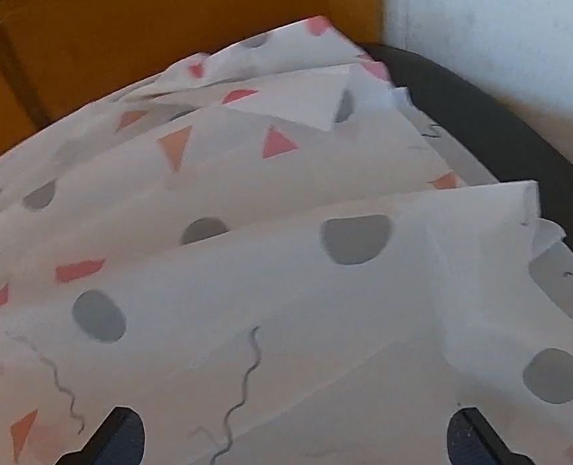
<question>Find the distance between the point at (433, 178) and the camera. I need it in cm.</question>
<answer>Approx. 26.8 centimeters.</answer>
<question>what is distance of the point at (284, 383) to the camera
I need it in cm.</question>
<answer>Approx. 18.4 centimeters.</answer>
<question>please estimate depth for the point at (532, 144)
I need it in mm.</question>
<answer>Approx. 293 millimeters.</answer>
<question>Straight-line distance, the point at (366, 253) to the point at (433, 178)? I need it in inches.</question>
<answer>Approx. 4.8 inches.</answer>
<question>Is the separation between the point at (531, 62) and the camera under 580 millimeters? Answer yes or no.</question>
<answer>Yes.</answer>
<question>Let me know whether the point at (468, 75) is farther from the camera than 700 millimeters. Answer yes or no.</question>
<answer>No.</answer>
